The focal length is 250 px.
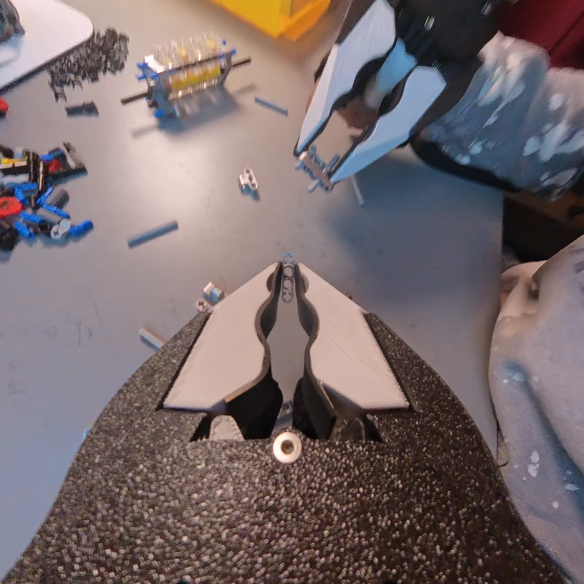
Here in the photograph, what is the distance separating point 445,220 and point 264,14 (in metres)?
0.343

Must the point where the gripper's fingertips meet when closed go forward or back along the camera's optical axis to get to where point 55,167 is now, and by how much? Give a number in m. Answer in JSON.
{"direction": "forward", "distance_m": 0.043}

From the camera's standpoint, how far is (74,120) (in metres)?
0.218

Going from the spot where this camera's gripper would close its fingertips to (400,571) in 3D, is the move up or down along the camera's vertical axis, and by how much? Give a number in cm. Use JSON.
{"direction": "down", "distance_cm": 5.7}

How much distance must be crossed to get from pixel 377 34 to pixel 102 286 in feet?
0.820

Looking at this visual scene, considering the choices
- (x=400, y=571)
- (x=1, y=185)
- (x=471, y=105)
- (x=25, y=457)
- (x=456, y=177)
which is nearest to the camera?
(x=400, y=571)

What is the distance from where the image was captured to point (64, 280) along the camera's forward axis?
17.1 cm

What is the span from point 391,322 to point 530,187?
273 millimetres

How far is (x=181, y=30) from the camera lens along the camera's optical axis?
29.2 centimetres

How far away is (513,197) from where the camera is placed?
371 millimetres

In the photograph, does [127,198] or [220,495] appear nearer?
[220,495]

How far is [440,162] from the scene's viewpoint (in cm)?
30.1

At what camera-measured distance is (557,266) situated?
21.6cm

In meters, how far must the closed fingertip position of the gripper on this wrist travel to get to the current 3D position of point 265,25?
0.375

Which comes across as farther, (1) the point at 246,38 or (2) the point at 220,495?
(1) the point at 246,38

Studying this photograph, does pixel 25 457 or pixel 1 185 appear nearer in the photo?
pixel 25 457

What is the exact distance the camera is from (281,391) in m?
0.178

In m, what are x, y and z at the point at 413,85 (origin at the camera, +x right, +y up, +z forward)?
(0.082, 0.139, 0.165)

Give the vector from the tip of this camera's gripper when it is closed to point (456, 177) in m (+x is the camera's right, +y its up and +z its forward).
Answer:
(0.210, 0.132, 0.161)

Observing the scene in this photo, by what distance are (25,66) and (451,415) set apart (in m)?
0.398

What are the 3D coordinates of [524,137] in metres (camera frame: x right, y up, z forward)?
(0.243, 0.162, 0.257)

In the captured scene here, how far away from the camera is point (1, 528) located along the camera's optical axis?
12.4cm

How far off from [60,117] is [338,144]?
0.268m

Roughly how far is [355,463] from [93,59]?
39.0cm

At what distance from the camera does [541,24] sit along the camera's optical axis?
642mm

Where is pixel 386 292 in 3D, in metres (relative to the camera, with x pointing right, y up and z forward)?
(0.088, 0.000, 0.229)

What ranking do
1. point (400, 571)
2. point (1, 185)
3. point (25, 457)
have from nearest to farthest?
1. point (400, 571)
2. point (25, 457)
3. point (1, 185)
